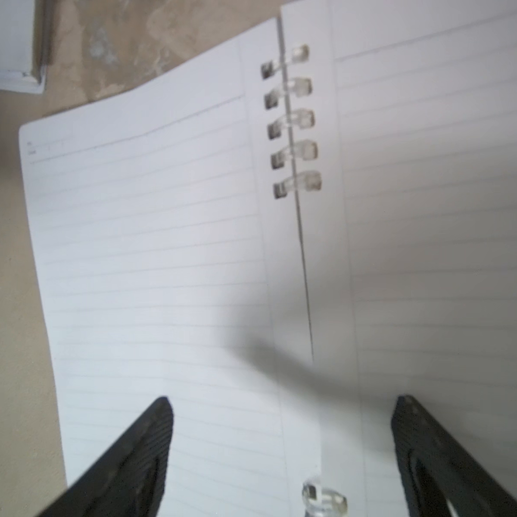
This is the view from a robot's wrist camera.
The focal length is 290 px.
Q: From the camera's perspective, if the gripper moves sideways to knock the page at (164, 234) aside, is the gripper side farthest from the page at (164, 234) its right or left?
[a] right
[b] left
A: a
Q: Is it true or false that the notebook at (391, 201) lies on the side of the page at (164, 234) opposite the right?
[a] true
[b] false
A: b
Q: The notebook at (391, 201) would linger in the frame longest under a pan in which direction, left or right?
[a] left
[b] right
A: b
